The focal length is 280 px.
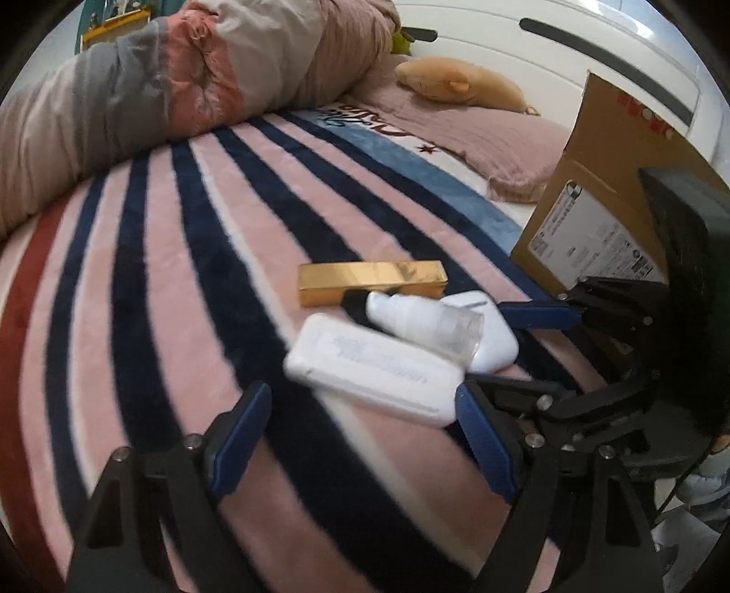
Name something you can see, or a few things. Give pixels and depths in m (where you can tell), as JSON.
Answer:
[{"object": "tan plush toy", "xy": [456, 82], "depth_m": 0.316}, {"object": "cardboard box", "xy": [606, 201]}, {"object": "gold box", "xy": [370, 281], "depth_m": 0.154}, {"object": "flat white case", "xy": [373, 375], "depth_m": 0.121}, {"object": "small white bottle", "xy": [421, 319], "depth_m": 0.138}, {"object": "striped blanket", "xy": [191, 282], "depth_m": 0.149}]

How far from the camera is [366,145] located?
0.337 metres

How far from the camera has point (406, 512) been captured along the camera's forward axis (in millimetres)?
94

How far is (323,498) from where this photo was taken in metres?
0.094

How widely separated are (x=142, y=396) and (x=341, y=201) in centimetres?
20.7

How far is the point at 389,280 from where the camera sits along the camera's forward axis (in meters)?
0.157

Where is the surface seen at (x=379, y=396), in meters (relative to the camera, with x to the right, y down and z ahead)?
(0.007, 0.038, 0.117)

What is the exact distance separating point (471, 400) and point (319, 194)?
0.208 meters

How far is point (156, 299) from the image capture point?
0.137 metres

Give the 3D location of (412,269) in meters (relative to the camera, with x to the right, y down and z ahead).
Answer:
(0.029, -0.023, 0.164)

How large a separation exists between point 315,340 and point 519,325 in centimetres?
13.1

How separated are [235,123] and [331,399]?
0.472 m

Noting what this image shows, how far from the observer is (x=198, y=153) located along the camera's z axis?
0.927ft

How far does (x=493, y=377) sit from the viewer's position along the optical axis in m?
0.124

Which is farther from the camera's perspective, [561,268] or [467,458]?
[561,268]

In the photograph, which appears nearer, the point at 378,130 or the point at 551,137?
the point at 551,137

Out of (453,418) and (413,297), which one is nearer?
(453,418)

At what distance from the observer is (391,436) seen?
117 millimetres
